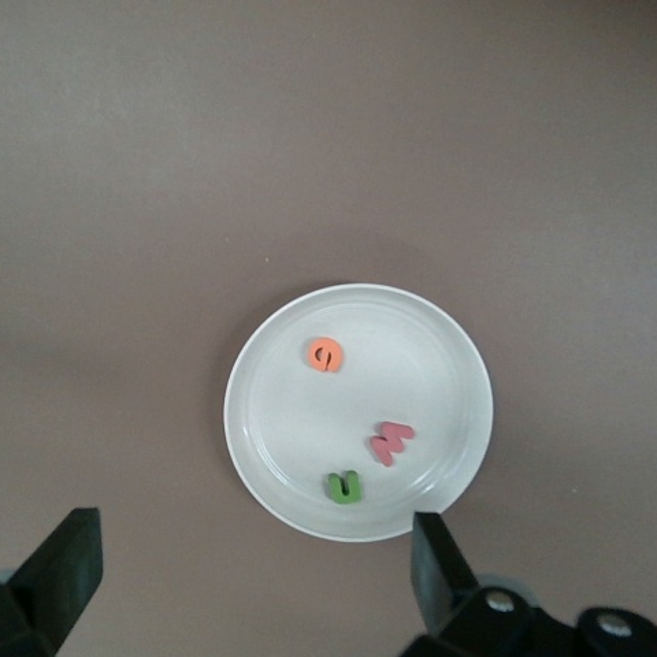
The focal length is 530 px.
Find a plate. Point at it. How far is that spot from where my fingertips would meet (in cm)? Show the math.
Where the fingertips would meet: at (261, 523), depth ≈ 16.4 cm
Plate: at (300, 420), depth ≈ 41.1 cm
Ahead = object depth − fingertip depth = 41.1 − 16.4 = 24.7 cm
Right of the fingertips ≈ 1.4 cm
Down from the fingertips ≈ 1.0 cm
Straight-line distance = √(ahead² + right² + down²) = √(24.7² + 1.4² + 1.0²) = 24.8 cm
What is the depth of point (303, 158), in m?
0.39
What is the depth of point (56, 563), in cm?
12.1
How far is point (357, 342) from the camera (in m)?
0.40
